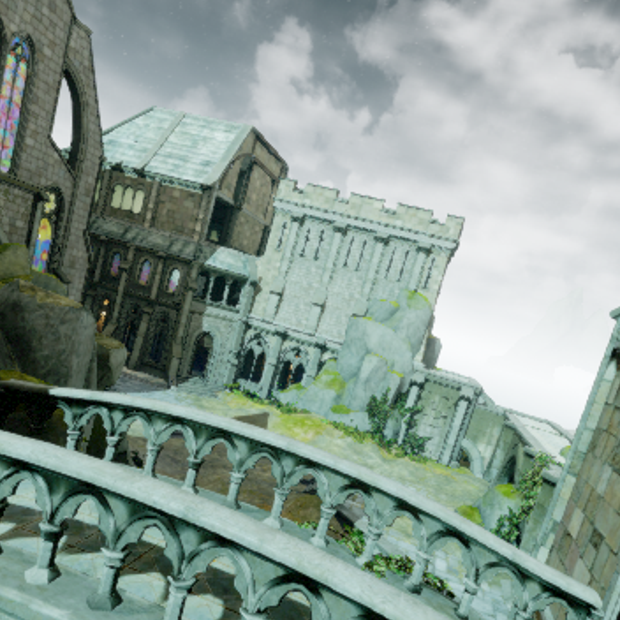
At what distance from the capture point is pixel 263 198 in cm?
5339

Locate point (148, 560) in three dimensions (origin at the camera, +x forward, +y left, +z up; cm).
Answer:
(615, 189, -293)

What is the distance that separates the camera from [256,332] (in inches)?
1737

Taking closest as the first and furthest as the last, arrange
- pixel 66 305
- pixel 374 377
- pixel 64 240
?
pixel 66 305, pixel 64 240, pixel 374 377

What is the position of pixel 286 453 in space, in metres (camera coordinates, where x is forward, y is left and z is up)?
(7.44, 0.33, -1.97)

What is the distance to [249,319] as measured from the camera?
43913 mm

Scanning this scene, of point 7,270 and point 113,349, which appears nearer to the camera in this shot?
point 113,349

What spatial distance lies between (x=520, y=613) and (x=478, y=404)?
34770mm

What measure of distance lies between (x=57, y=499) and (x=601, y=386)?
30.1ft

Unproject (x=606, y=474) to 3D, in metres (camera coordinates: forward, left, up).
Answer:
(8.63, -4.55, -2.57)

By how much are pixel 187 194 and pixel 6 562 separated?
4060cm

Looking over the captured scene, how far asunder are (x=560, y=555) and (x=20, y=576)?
8.49 meters

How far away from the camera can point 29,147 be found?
3152 centimetres

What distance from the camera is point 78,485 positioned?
4751mm

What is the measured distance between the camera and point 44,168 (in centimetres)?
3293

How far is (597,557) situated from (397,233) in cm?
3562

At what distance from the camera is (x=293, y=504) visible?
25.6 meters

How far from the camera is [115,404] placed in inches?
317

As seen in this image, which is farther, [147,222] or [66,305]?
[147,222]

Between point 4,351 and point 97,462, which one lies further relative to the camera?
point 4,351

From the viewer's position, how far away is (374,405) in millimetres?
39012

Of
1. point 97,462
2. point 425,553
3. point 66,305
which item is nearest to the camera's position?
point 97,462

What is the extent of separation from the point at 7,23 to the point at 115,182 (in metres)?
16.7
